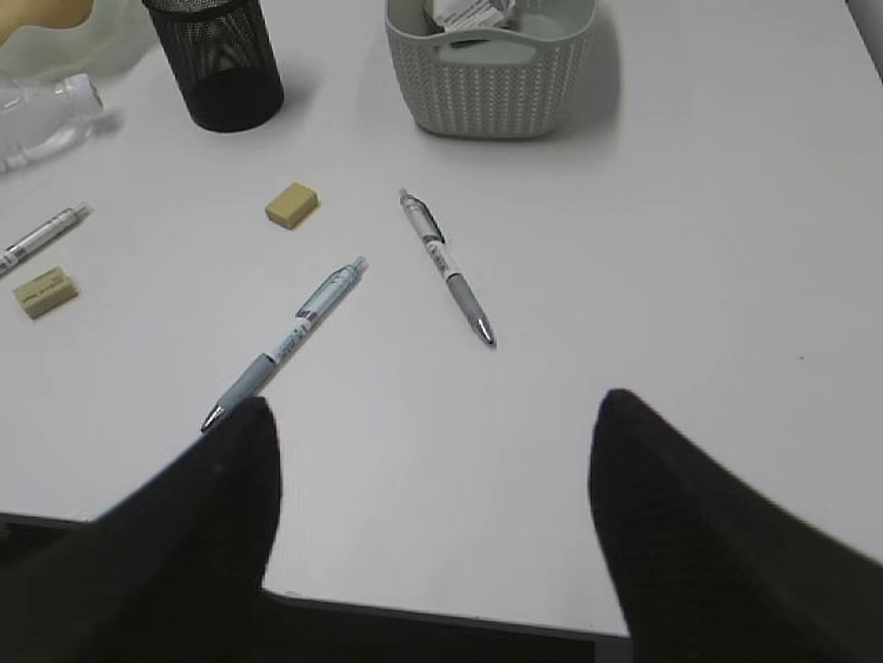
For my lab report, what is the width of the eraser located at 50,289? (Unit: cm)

About 2.2 cm.

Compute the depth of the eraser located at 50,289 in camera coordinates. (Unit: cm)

About 43.1 cm.

